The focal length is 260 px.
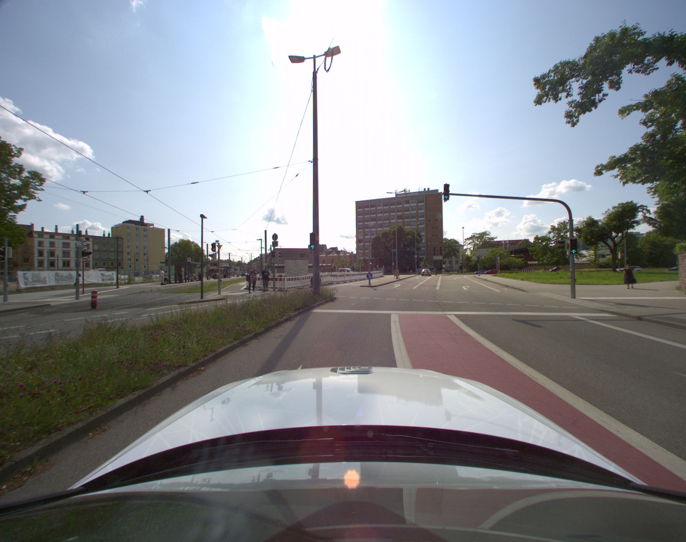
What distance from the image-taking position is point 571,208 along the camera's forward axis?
44.8 feet

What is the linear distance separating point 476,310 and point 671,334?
4.55 metres

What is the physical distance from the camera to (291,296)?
8.92m

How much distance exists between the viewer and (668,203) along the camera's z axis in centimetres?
1130

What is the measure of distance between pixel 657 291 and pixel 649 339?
14.0 meters

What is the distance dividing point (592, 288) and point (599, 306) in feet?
28.9

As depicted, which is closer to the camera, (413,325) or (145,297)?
(413,325)

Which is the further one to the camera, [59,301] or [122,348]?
[59,301]

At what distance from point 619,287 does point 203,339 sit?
2487 centimetres

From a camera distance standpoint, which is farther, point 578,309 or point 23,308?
point 23,308

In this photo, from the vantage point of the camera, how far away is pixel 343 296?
14.5 meters

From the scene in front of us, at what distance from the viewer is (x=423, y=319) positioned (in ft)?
26.1

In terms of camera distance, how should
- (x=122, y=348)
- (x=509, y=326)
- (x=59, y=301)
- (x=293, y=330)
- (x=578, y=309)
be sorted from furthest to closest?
(x=59, y=301) > (x=578, y=309) > (x=509, y=326) > (x=293, y=330) > (x=122, y=348)

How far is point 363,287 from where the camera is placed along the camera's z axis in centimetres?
2103

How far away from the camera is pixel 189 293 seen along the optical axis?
19.8 m

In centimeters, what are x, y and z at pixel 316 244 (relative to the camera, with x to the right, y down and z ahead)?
(-154, -120, 1255)

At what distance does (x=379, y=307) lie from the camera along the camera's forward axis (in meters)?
10.2

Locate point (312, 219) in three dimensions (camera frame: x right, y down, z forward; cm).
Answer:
(-172, -242, 1254)

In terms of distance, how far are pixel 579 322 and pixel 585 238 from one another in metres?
48.7

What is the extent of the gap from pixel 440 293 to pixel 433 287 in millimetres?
5039

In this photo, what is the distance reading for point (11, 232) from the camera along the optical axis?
111 ft

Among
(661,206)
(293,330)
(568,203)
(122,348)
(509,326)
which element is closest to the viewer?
(122,348)

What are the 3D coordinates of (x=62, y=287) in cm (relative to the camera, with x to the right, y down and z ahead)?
(-3254, 200, 2923)
